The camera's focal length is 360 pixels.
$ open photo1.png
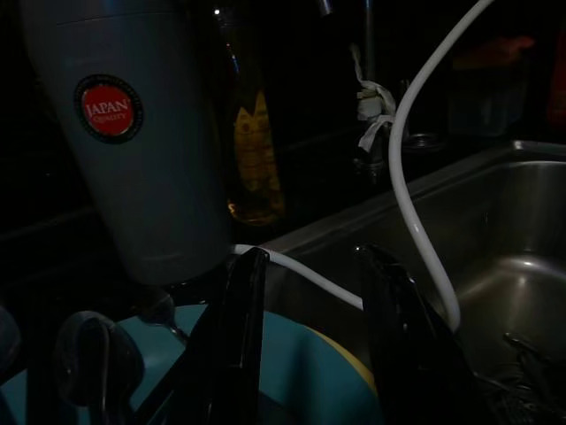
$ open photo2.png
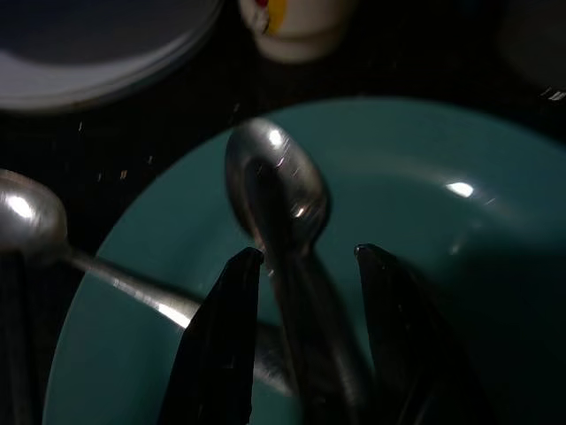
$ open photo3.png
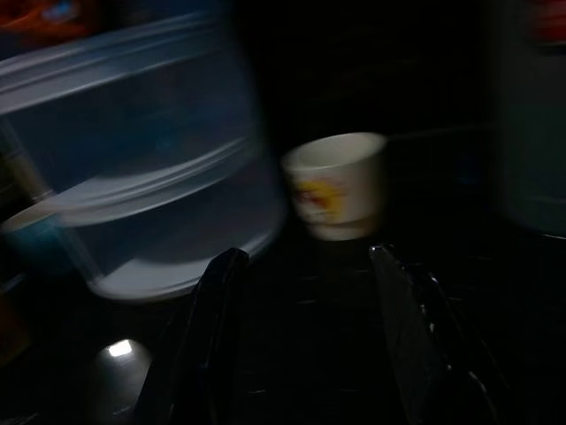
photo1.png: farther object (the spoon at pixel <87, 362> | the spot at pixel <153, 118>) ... the spot at pixel <153, 118>
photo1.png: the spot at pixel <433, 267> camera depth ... 28.3cm
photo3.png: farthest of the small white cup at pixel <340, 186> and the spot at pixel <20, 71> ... the small white cup at pixel <340, 186>
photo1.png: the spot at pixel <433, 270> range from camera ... 28.4cm
